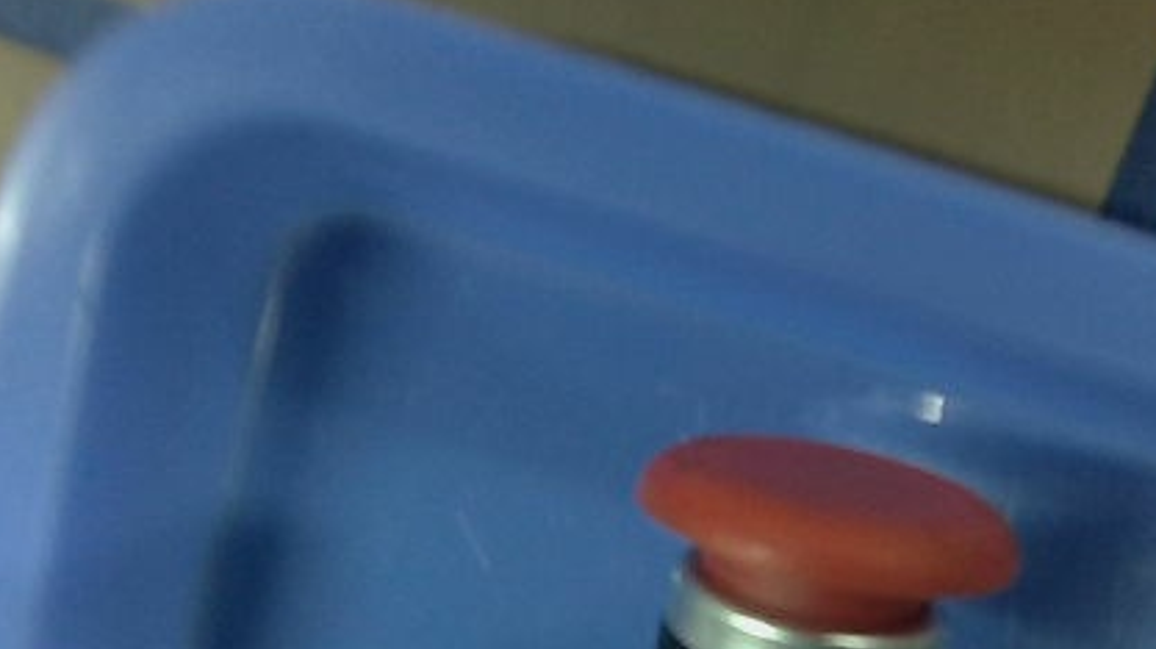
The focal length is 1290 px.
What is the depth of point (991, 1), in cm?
19.2
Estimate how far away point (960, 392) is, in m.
0.19
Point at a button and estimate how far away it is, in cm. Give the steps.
Pixel: (830, 525)
Edges: (637, 490), (1009, 583)
Span in pixels = sqrt((1009 - 637)^2 + (583 - 490)^2) = 383 px
True span: about 3.9 cm
Depth = focal length * true span / span in pixels = 1290 * 3.9 / 383 = 13.1 cm
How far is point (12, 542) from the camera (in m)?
0.17
